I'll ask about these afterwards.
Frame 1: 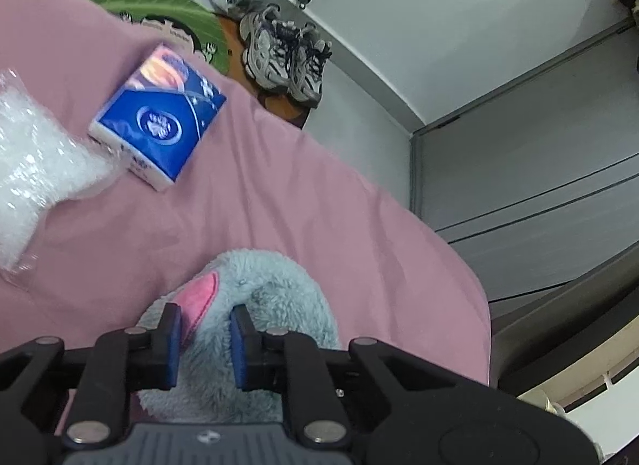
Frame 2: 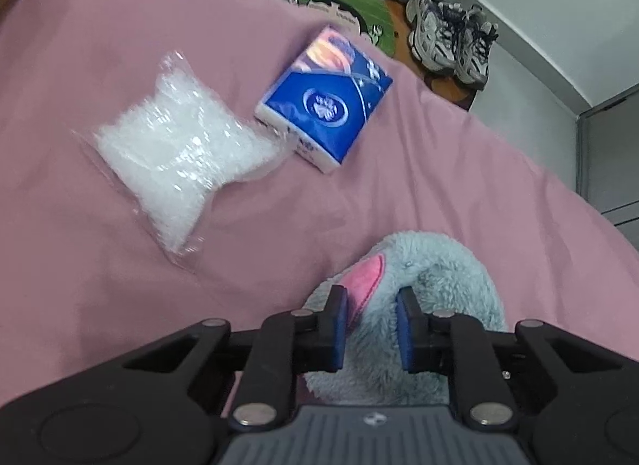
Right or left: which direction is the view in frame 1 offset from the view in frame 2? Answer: Right.
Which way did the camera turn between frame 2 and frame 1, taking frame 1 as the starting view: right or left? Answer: Left.
